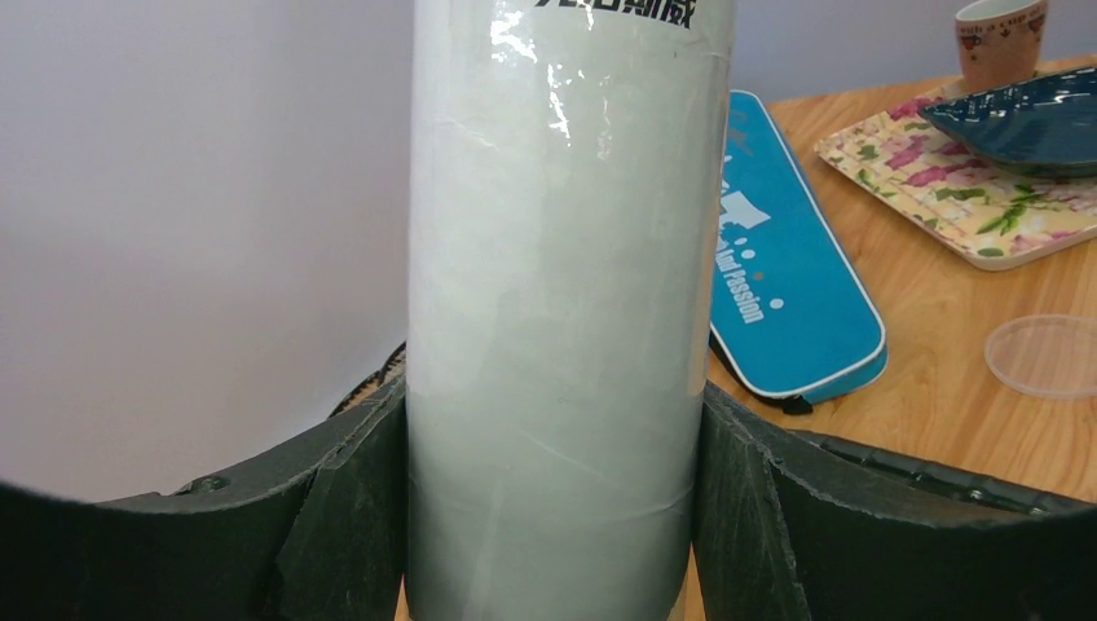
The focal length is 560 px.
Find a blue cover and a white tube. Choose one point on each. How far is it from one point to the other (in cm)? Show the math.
Blue cover: pixel (797, 326), depth ≈ 41.8 cm
White tube: pixel (569, 117), depth ≈ 8.8 cm
Difference in the image plane ≈ 18.1 cm
Depth difference = 41.8 - 8.8 = 33.0 cm
Straight-line distance = √(difference in the image plane² + depth difference²) = √(18.1² + 33.0²) = 37.6 cm
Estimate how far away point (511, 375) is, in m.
0.10
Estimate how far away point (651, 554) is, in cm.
10.7
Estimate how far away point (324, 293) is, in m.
0.66
